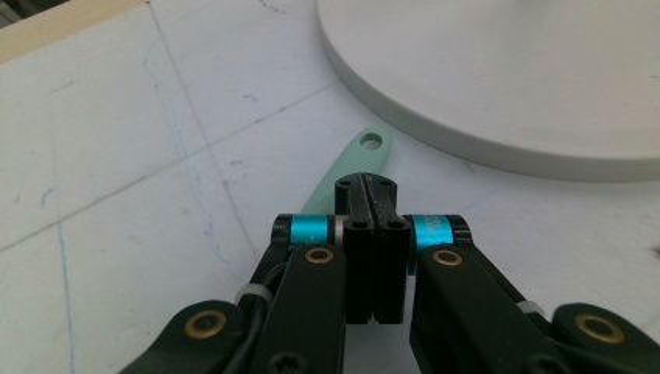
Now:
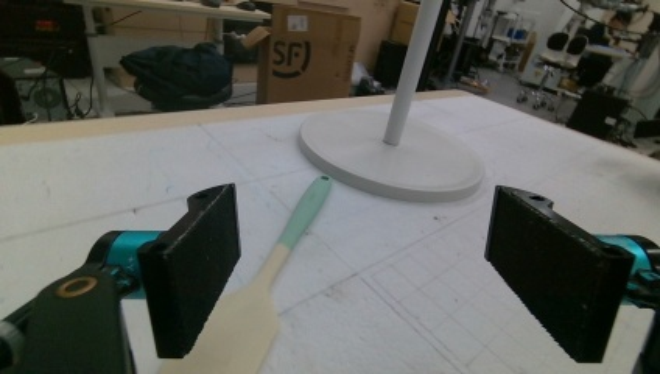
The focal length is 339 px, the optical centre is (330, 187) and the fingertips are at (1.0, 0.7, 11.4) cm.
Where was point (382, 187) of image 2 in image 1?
[496, 152]
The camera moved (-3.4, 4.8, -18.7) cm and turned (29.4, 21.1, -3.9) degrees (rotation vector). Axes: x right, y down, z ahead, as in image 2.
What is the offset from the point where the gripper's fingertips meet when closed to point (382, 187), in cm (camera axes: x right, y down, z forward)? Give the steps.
Match in image 1: (496, 152)
Lens distortion: small
With the camera's turn undone = (496, 152) rotated by (-29.4, -21.1, 3.9) degrees = (361, 338)
Disparity in y = 338 - 187 = 151 px
Pixels from centre = 338 - 187 = 151 px
Depth = (focal length * move down - pixels from centre * move ahead) / disparity = (339 * 4.8 - 151 * (-18.7)) / 151 = (1627.2 - (-2823.7)) / 151 = 4450.9 / 151 = 29.5 cm
Right of the camera = (x - centre x) * depth / focal length = (382 - 330) * 29.5 / 339 = 4.5 cm
Down from the camera = (y - centre y) * depth / focal length = (187 - 187) * 29.5 / 339 = 0.0 cm
Offset = (right, down, depth) - fingertips = (4.5, 0.0, 29.5) - (1.0, 0.7, 11.4) = (3.5, -0.7, 18.1) cm
Is that point where the fingertips would close? no
